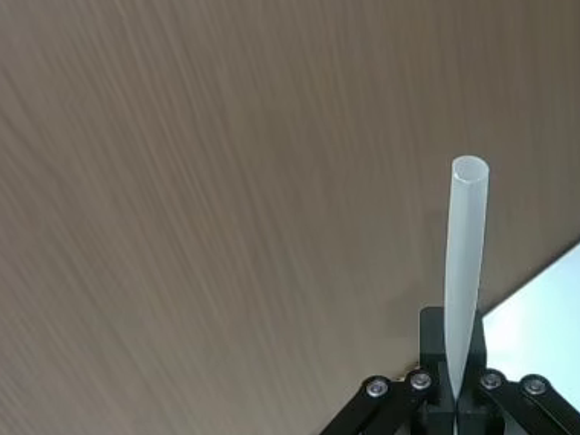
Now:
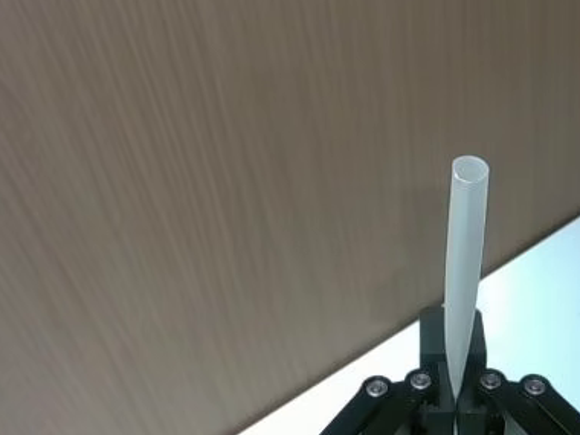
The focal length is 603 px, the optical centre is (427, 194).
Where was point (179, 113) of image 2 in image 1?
[207, 178]
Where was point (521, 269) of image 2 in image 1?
[536, 291]
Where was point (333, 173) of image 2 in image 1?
[350, 218]
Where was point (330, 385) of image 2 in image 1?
hidden
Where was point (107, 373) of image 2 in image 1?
[157, 421]
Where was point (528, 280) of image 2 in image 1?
[544, 301]
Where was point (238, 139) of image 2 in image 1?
[262, 196]
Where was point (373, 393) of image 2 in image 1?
on the gripper
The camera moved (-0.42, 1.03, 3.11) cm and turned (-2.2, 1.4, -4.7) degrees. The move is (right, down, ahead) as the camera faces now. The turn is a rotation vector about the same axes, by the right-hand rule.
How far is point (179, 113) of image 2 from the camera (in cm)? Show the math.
Match in image 1: (207, 178)
Lens distortion: small
Corrected for the turn = (207, 178) rotated by (2.2, -1.4, 4.7) degrees = (193, 136)
Shift in y = 136 - 113 = 23 px
Pixels from centre = 136 - 194 = -58 px
Depth = (focal length * move down - pixels from centre * move ahead) / shift = (603 * 1.03 - (-58) * 3.11) / 23 = (621.09 - (-180.38)) / 23 = 801.47 / 23 = 34.8 cm
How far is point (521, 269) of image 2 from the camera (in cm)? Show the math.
Match in image 1: (536, 291)
Lens distortion: small
Corrected for the turn = (536, 291) rotated by (2.2, -1.4, 4.7) degrees = (513, 275)
Shift in x = 513 - 521 = -8 px, too small to triangulate
Estimated depth ~ 61.7 cm
